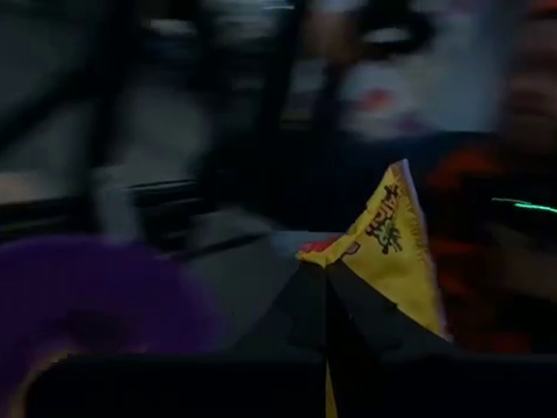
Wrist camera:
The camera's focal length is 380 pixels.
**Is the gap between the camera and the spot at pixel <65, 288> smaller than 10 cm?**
no

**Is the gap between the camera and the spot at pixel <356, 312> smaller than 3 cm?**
no

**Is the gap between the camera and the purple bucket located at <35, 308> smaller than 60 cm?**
yes

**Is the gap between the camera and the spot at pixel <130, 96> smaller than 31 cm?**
no

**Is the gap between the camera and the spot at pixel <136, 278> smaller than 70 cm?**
yes

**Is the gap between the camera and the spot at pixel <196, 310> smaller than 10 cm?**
no

